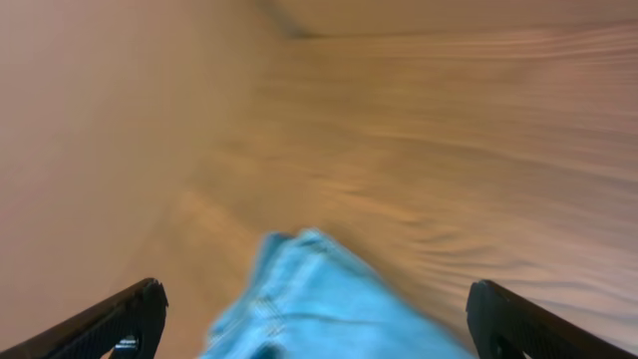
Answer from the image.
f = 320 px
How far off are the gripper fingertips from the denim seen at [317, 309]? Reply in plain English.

Distance from the fingertips to the denim seen at [317, 309]: 8.7 inches.

